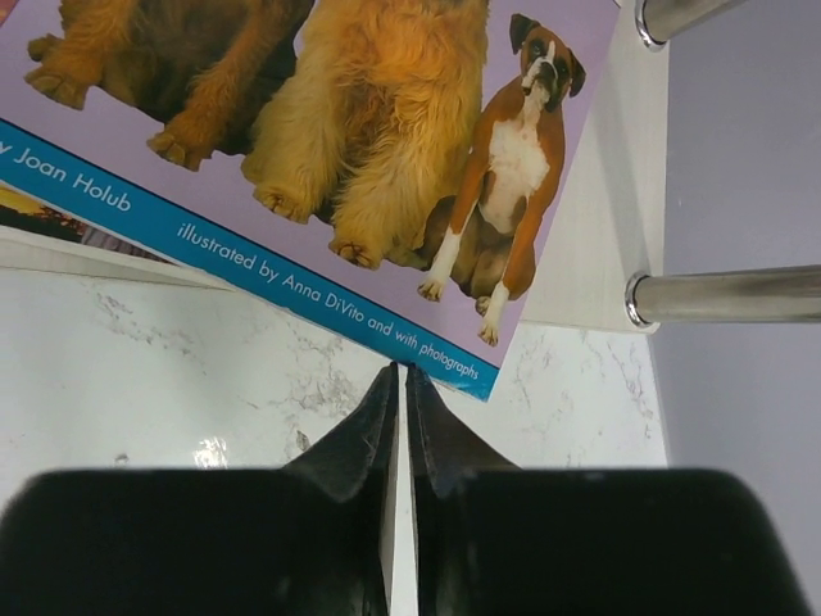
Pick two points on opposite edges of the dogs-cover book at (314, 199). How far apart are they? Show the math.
True span ≈ 14.9 cm
Edge pixels: (39, 199), (559, 199)
Apparent span = 559 − 39 = 520 px
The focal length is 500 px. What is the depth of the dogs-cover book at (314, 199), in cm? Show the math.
Depth = focal length × true span / apparent span = 500 × 14.9 / 520 = 14.3 cm
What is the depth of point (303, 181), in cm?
13.1
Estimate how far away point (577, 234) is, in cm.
24.7
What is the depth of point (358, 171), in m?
0.139
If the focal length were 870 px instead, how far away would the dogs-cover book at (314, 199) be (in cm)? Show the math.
Depth = focal length × true span / apparent span = 870 × 14.9 / 520 = 24.9 cm
